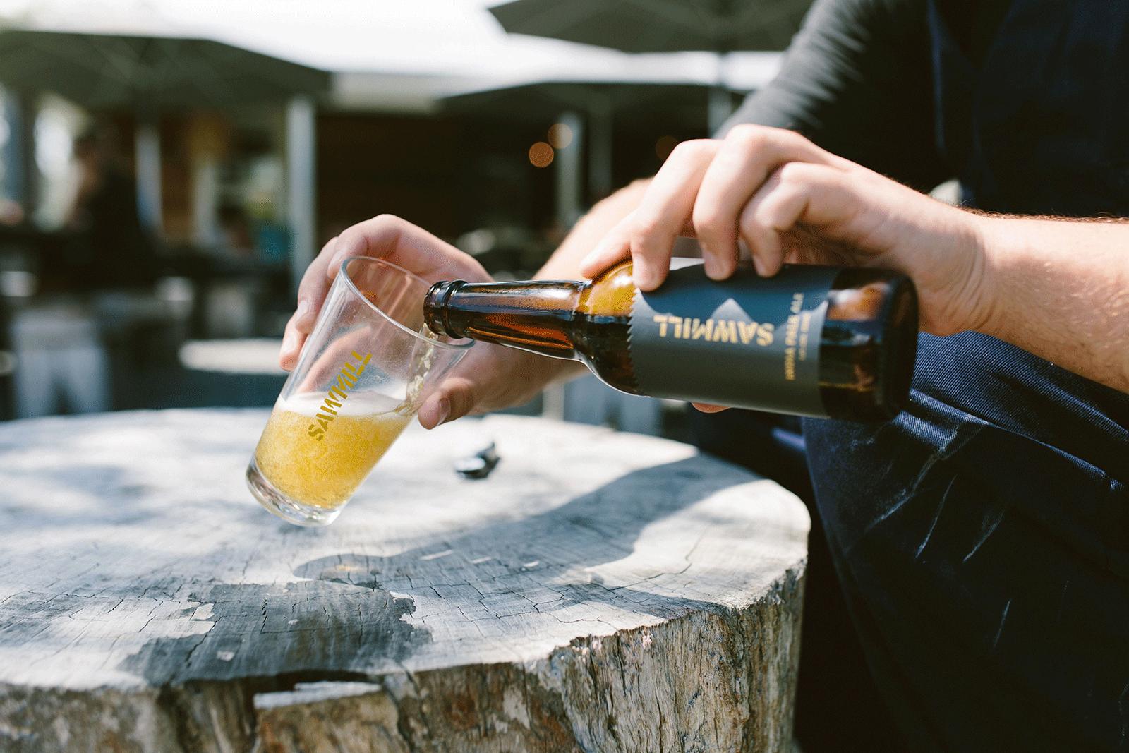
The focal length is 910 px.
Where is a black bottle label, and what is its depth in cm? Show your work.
Pixel: (733, 339)
Edges: (629, 341), (818, 336)
Size in pixels = √((818 − 629)² + (341 − 336)²) = 189 px
True size ≈ 8.1 cm
Depth = focal length × true size / size in pixels = 910 × 8.1 / 189 = 39.0 cm
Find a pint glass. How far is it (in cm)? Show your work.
Pixel: (349, 392)
Edges: (281, 516), (412, 274)
Size in pixels = √((412 − 281)² + (516 − 274)²) = 275 px
True size ≈ 14.8 cm
Depth = focal length × true size / size in pixels = 910 × 14.8 / 275 = 49.0 cm
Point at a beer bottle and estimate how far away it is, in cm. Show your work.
Pixel: (713, 333)
Edges: (425, 310), (916, 350)
Size in pixels = √((916 − 425)² + (350 − 310)²) = 493 px
True size ≈ 21.0 cm
Depth = focal length × true size / size in pixels = 910 × 21.0 / 493 = 38.8 cm
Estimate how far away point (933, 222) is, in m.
0.387
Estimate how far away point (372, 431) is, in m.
0.491
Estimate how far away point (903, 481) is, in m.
0.517
